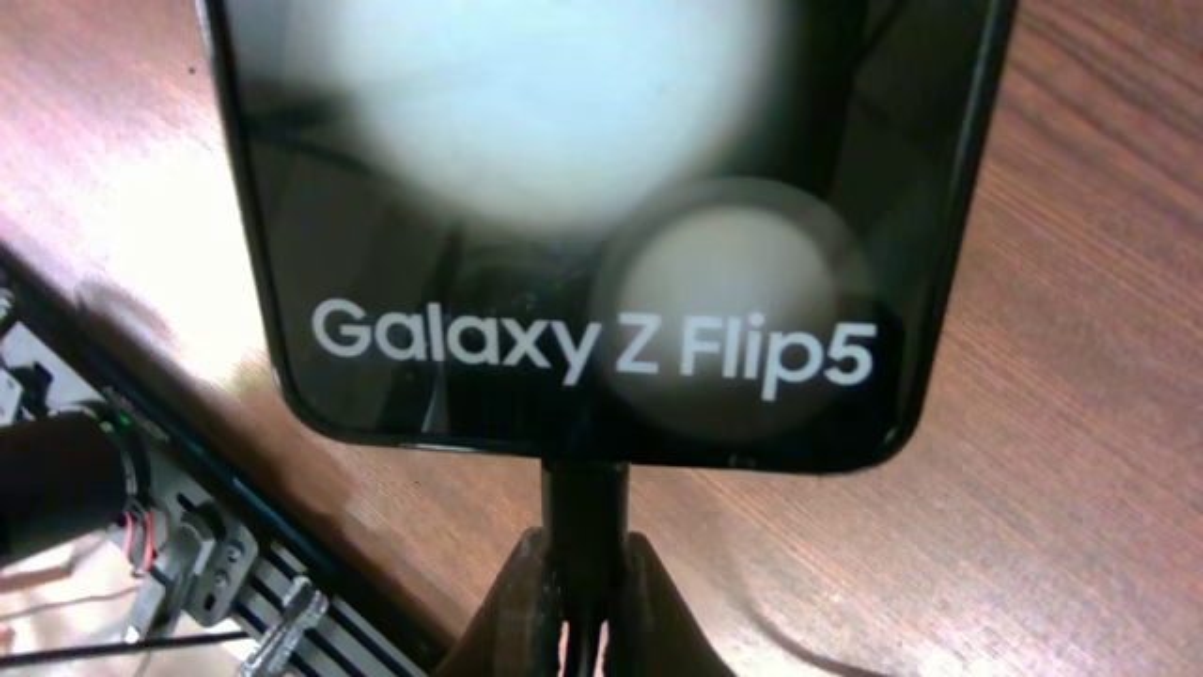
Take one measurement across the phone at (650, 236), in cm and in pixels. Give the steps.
Actual size ≈ 7.0 cm
Edge pixels: (247, 236), (961, 236)
Apparent size = 961 − 247 = 714 px
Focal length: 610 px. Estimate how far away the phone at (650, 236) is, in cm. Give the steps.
Distance = focal length × actual size / apparent size = 610 × 7.0 / 714 = 6.0 cm
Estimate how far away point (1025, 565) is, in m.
0.222
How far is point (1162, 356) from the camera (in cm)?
20.1
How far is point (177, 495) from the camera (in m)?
0.302
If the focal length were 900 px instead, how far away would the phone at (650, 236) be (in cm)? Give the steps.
Distance = focal length × actual size / apparent size = 900 × 7.0 / 714 = 8.8 cm
